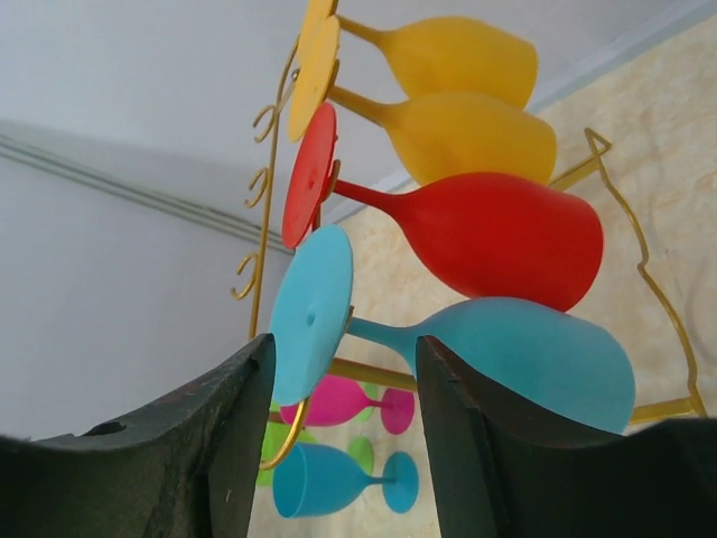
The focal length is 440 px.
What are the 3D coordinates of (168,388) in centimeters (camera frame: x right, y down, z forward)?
(-40.8, 24.8, 93.9)

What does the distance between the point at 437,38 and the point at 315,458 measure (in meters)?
0.428

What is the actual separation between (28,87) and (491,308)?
836 mm

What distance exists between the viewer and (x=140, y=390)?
90.8 cm

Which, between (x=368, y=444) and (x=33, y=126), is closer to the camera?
(x=368, y=444)

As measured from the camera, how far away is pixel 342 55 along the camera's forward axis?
569 mm

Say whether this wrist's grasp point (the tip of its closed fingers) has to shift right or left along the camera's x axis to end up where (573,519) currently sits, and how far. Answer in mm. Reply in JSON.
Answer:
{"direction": "right", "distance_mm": 27}

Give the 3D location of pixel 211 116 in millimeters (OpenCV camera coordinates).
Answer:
(-244, -260, 723)

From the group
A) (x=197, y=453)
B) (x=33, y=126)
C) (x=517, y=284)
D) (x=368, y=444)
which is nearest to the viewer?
(x=197, y=453)

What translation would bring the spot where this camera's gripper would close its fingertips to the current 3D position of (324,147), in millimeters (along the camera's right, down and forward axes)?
(-12, -79, 55)

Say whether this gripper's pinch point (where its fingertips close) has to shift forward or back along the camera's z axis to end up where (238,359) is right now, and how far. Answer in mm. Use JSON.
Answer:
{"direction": "back", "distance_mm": 40}

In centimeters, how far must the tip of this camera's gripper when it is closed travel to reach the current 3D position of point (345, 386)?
42.1

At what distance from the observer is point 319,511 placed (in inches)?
19.22

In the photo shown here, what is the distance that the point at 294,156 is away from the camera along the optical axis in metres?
0.812

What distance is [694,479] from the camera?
0.032 metres

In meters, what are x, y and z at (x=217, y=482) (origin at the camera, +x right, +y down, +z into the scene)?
(-0.023, 0.034, 0.071)

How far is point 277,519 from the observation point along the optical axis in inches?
32.22

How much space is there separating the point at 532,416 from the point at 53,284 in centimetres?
101.4

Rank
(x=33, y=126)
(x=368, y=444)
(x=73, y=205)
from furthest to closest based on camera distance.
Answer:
(x=73, y=205) > (x=33, y=126) > (x=368, y=444)

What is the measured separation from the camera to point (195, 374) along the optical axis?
0.976m

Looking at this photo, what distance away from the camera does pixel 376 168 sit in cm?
81.1

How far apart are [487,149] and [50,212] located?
3.092 ft

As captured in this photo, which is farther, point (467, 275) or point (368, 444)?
point (368, 444)

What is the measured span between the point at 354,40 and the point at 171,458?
1.906 feet

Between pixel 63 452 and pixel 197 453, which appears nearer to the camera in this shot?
pixel 63 452

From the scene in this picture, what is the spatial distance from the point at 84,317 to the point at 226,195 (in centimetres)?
38.5

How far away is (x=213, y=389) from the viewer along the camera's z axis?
8.9 cm
